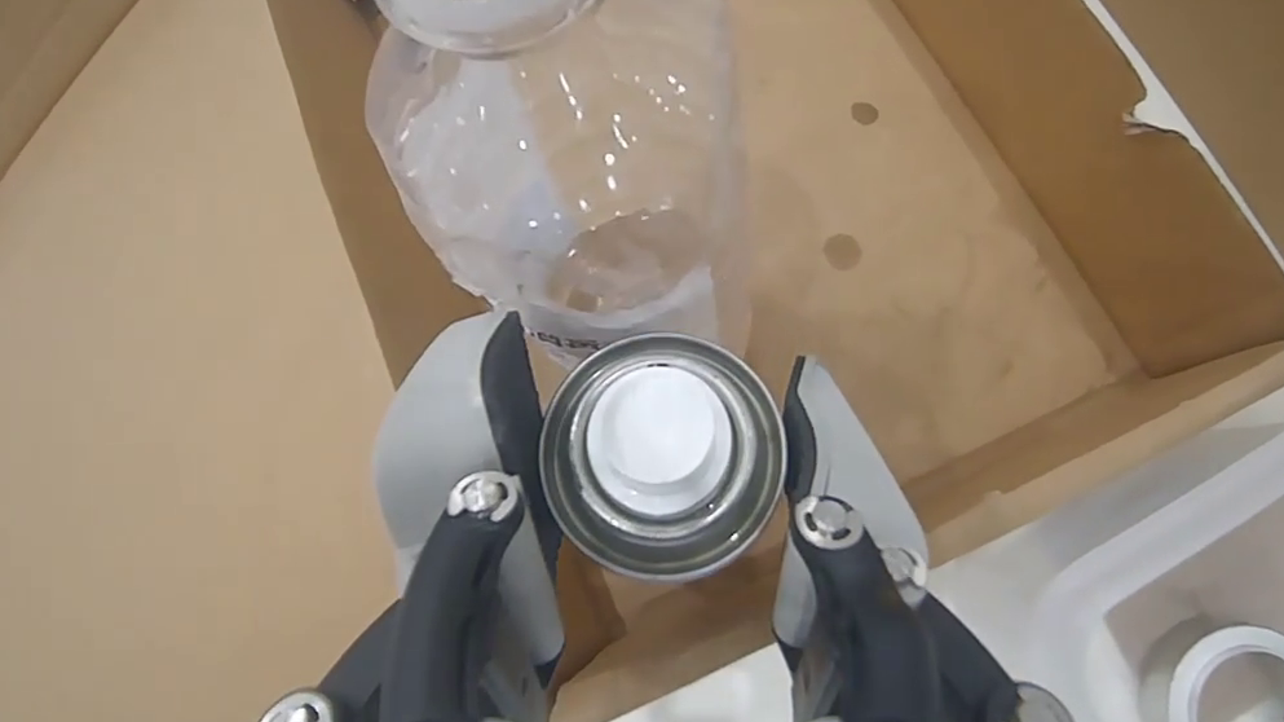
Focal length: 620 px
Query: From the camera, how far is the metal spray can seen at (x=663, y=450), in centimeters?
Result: 10.6
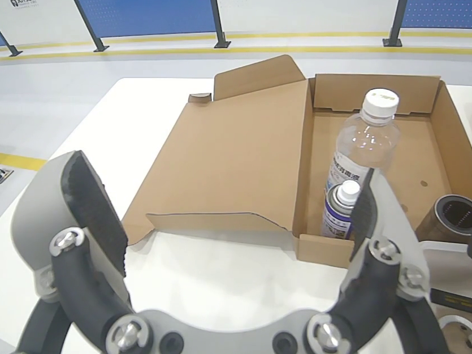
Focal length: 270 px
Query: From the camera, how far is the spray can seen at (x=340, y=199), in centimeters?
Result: 27.8
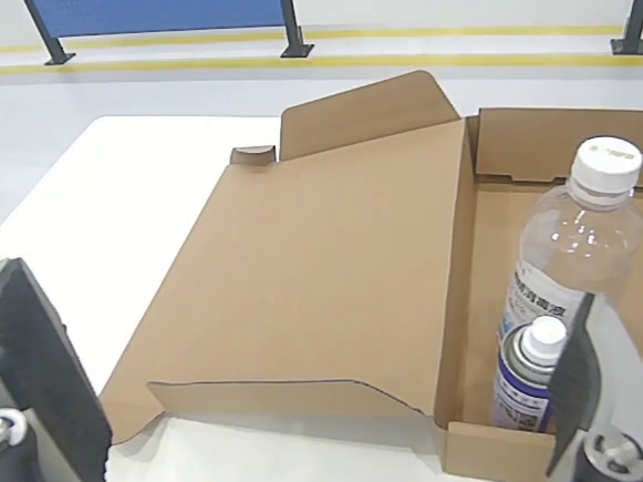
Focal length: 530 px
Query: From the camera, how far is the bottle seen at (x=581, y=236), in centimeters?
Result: 27.3
